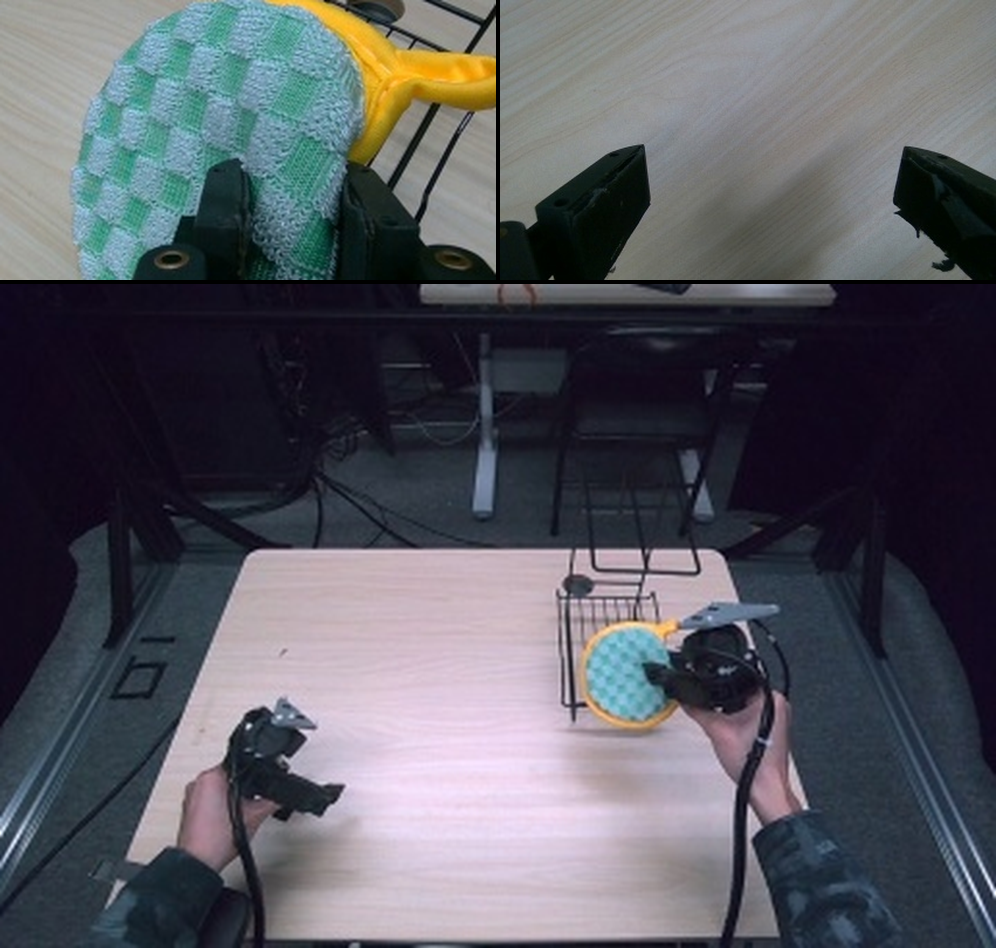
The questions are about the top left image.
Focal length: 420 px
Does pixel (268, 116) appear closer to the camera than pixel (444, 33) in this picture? yes
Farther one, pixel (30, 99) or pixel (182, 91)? pixel (30, 99)
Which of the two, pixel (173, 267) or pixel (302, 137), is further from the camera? pixel (302, 137)
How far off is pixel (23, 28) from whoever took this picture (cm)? 34.6
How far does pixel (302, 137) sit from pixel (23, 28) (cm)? 33.4
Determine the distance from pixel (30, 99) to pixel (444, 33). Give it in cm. 32.8
